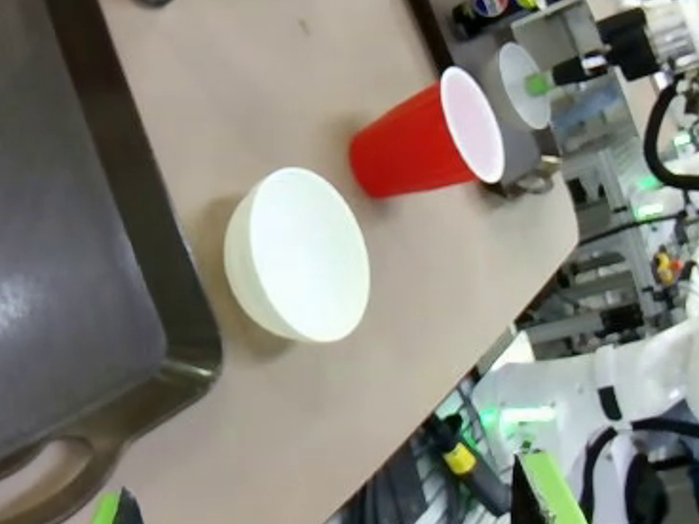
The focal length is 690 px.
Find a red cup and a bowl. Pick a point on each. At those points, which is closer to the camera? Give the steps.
Red cup: pixel (435, 141), depth ≈ 52.3 cm
Bowl: pixel (295, 259), depth ≈ 43.0 cm
Compare the depths: 43.0 < 52.3
Closer: bowl
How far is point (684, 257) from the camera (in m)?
2.359
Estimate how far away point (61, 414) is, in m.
0.321
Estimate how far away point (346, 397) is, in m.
0.499
